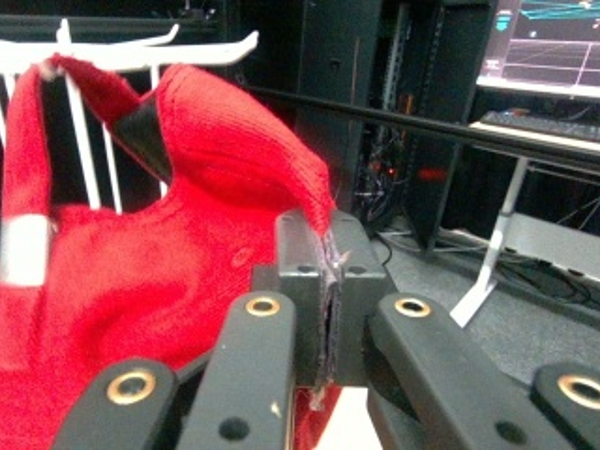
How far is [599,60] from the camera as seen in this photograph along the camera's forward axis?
4.231 ft

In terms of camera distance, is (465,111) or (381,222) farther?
(381,222)

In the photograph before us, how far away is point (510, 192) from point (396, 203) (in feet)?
2.37

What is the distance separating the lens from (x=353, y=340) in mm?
84

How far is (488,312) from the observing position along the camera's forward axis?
168.4 centimetres

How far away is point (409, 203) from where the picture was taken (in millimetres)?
2158

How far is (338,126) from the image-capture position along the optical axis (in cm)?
158.7

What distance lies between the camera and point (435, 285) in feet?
6.00

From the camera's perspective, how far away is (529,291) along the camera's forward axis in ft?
6.02

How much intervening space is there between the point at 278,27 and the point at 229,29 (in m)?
0.31

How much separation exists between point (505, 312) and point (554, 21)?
1058mm

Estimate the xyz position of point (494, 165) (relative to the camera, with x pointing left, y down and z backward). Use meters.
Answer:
(-0.915, -0.280, -1.988)

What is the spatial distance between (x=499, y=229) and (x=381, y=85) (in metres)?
0.91

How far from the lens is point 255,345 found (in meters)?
0.06

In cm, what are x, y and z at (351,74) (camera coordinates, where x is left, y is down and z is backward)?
(-19.3, -57.5, -156.5)

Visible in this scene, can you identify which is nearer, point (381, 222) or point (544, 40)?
point (544, 40)

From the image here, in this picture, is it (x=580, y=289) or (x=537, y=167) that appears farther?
(x=580, y=289)
